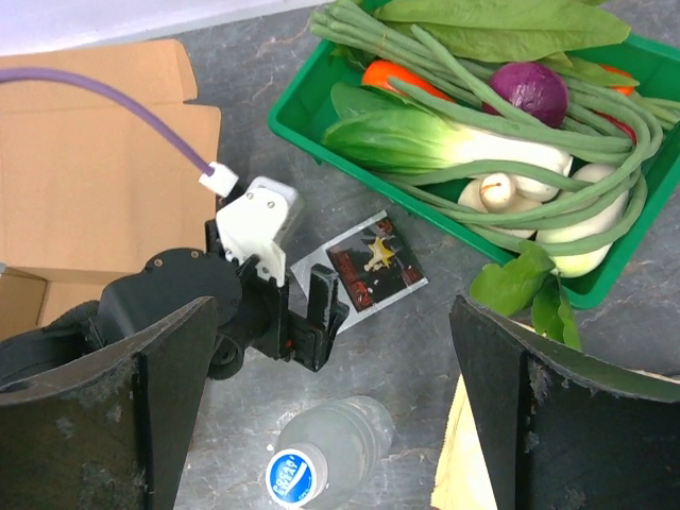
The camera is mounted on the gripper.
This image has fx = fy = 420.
Prompt: If you cropped rows off the top of the photo one at a time, which of the dark printed card seen at (376, 266) or the lid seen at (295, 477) would disappear first?
Response: the dark printed card

Prompt: Would pulling the cardboard seen at (100, 196) to the left bring it closer to the centre of the photo?
Response: no

